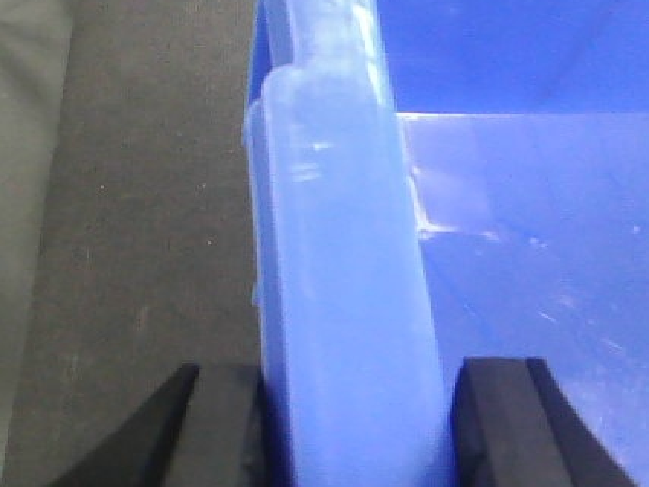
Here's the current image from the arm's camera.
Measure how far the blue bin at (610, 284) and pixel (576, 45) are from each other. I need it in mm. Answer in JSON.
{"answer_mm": 100}
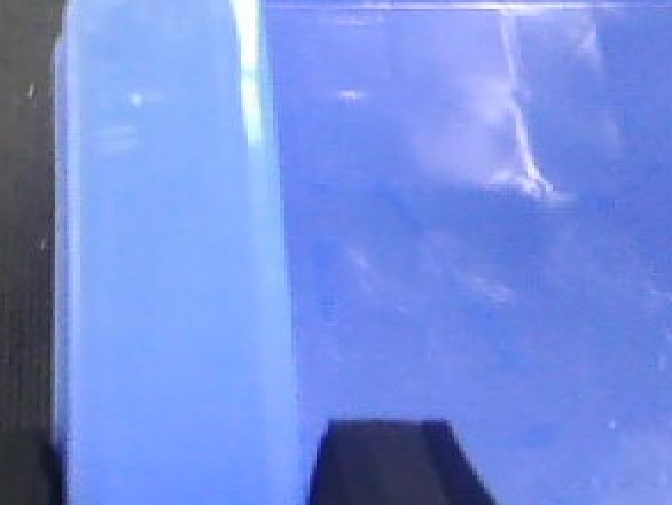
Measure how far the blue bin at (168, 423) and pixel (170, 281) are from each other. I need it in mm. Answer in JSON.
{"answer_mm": 13}
